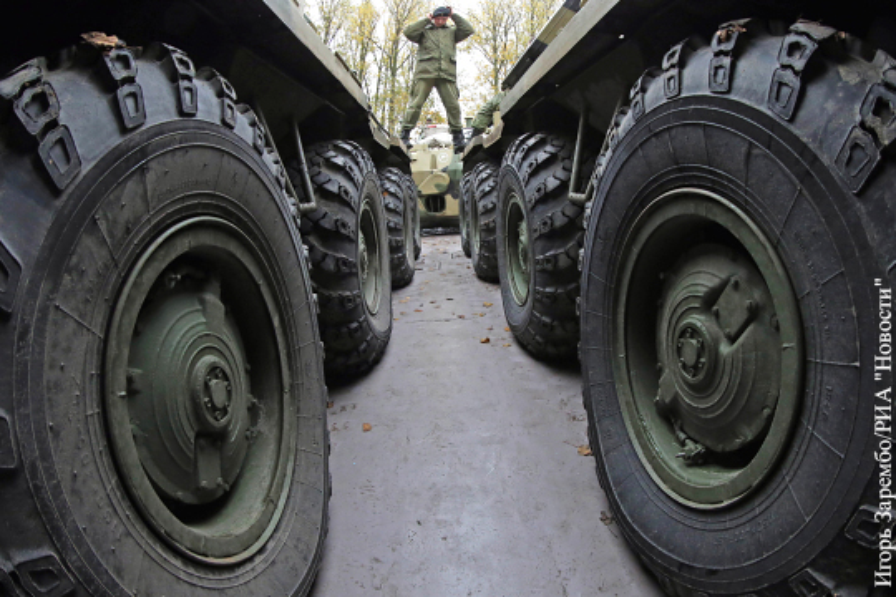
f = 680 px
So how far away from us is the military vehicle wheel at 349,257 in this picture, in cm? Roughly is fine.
In this image, the depth of the military vehicle wheel at 349,257 is roughly 332cm.

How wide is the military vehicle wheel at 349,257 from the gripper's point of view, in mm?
The military vehicle wheel at 349,257 measures 395mm across.

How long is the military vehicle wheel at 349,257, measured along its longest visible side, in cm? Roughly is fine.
Tip to tip, the military vehicle wheel at 349,257 measures about 118cm.

